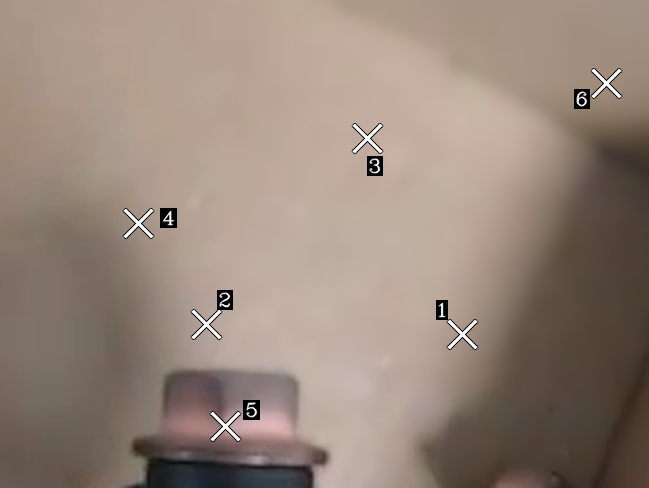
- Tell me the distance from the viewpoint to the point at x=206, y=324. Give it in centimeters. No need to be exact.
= 17
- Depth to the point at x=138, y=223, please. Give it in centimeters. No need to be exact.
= 18
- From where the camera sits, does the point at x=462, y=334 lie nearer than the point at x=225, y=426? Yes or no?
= no
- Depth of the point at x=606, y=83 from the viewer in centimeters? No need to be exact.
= 17
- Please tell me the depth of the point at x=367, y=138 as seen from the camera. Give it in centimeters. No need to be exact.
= 18
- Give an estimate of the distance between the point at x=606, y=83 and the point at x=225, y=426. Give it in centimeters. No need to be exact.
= 9
